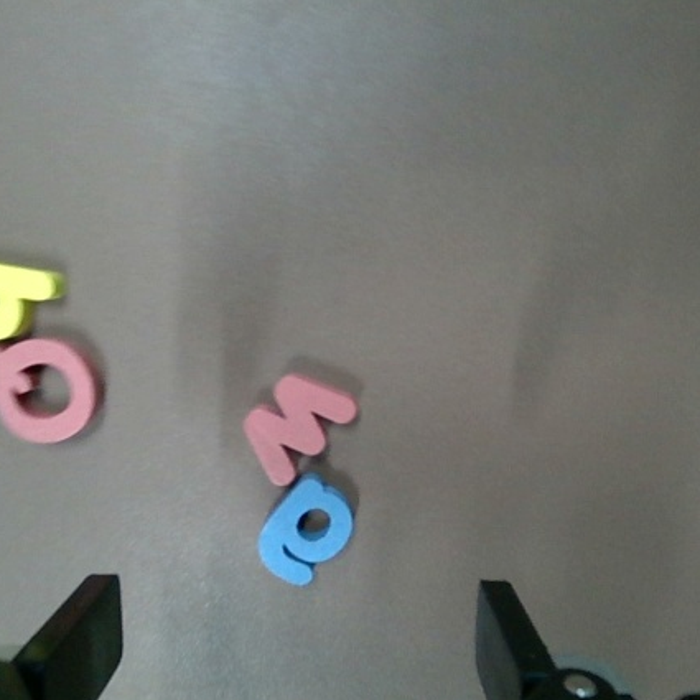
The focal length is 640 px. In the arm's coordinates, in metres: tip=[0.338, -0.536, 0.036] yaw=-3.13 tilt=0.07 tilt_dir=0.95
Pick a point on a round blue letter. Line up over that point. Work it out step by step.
Round blue letter: pixel (307, 529)
Spot straight below the gripper: (311, 553)
Error right in the image: about -0.002 m
Error up in the image: about 0.006 m
Image right, in the arm's axes = (cos(yaw), sin(yaw)) = (cos(-3.13), sin(-3.13)) = (-1.000, -0.012)
Image up, in the arm's axes = (-sin(yaw), cos(yaw)) = (0.012, -1.000)
Move = error right * image right + error up * image up = -0.002 * (-1.000, -0.012) + 0.006 * (0.012, -1.000) = (0.002, -0.006) m
Goal = tip + move = (0.338, -0.536) + (0.002, -0.006) = (0.340, -0.542) m
Distance to move = sqrt(0.002^2 + (-0.006)^2) = 0.006 m
Lined up already (within 0.02 m)? 0.006 < 0.02, so yes
